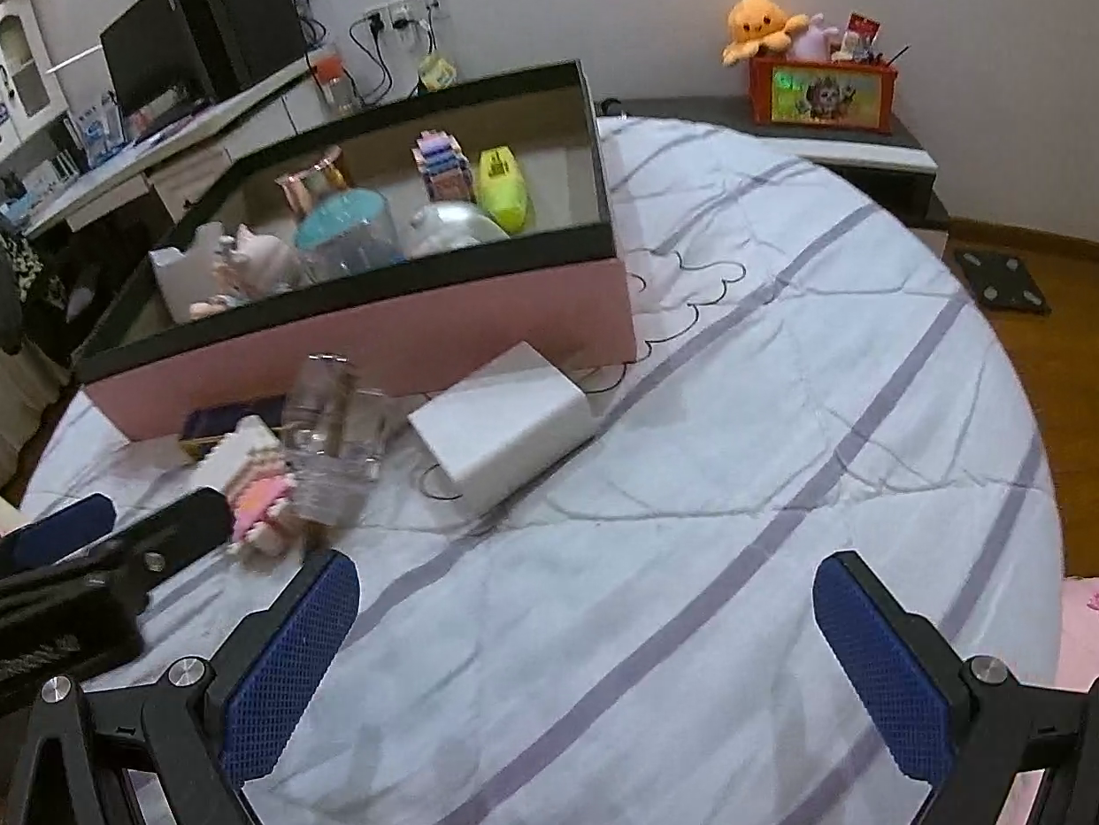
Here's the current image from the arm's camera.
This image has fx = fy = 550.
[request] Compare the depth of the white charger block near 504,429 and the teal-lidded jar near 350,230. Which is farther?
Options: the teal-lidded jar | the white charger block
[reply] the teal-lidded jar
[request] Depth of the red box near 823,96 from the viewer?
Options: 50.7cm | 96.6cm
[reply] 96.6cm
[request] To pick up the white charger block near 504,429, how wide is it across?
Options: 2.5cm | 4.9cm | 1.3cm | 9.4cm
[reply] 4.9cm
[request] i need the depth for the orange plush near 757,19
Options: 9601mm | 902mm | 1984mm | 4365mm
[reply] 902mm
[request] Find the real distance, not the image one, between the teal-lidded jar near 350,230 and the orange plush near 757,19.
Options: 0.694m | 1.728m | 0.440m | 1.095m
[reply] 1.095m
